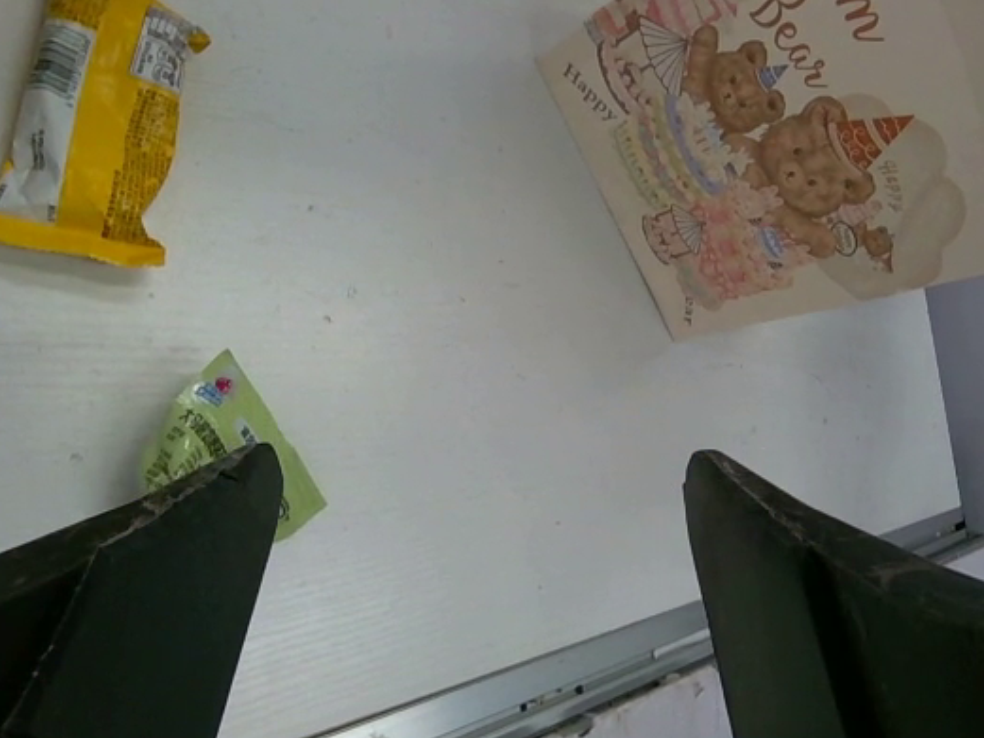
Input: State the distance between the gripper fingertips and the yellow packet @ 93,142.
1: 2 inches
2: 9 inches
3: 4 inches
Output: 2: 9 inches
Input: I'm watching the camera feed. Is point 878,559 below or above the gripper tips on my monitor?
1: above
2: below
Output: 2: below
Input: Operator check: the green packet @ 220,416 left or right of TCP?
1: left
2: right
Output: 1: left
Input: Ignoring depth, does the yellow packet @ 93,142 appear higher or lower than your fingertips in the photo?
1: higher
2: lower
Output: 1: higher
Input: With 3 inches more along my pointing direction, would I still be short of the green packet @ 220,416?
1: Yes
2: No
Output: 1: Yes
